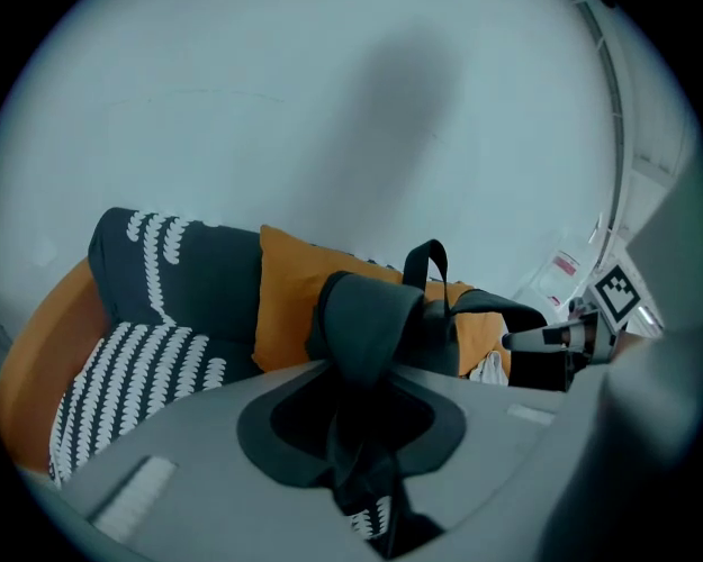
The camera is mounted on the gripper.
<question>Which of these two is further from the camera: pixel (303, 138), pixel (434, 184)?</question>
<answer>pixel (434, 184)</answer>
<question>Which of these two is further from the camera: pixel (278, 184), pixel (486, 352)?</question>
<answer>pixel (486, 352)</answer>
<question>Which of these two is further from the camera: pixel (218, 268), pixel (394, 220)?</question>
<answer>pixel (394, 220)</answer>
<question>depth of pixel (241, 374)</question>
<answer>357 mm</answer>
